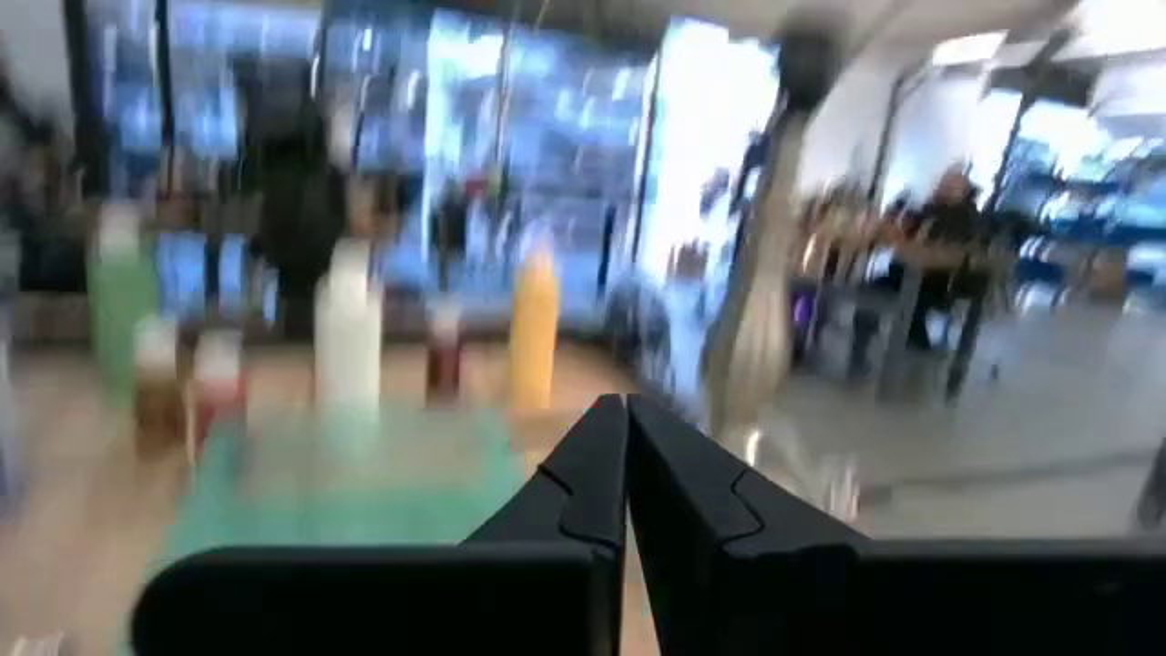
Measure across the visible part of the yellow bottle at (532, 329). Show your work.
True span ≈ 4.6 cm
Endpoints: (512, 328), (556, 332)
Apparent span = √((556 − 512)² + (332 − 328)²) = 44 px
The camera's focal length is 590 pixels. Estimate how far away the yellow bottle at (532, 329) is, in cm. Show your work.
Depth = focal length × true span / apparent span = 590 × 4.6 / 44 = 61.7 cm
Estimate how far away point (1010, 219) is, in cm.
333.6
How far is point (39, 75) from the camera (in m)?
2.428
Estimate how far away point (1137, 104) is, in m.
3.431
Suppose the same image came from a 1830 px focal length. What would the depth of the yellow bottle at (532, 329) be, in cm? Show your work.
Depth = focal length × true span / apparent span = 1830 × 4.6 / 44 = 191.3 cm
